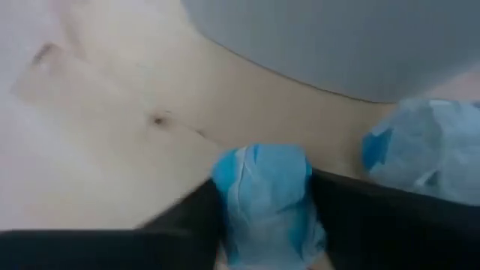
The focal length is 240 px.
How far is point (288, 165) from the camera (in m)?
0.08
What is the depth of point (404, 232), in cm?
5.2
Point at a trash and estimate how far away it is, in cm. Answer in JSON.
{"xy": [262, 172], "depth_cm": 8.3}
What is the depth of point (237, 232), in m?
0.08
